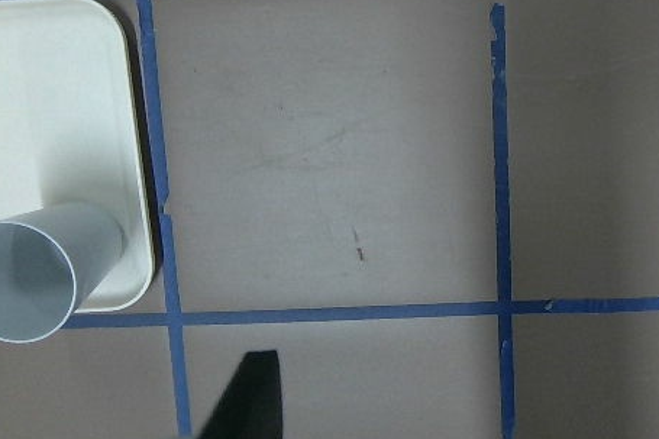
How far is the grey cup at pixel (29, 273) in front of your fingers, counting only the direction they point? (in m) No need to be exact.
0.29 m
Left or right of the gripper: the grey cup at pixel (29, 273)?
left
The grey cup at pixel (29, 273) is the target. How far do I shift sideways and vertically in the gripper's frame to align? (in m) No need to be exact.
0.29 m to the left, 0.08 m down
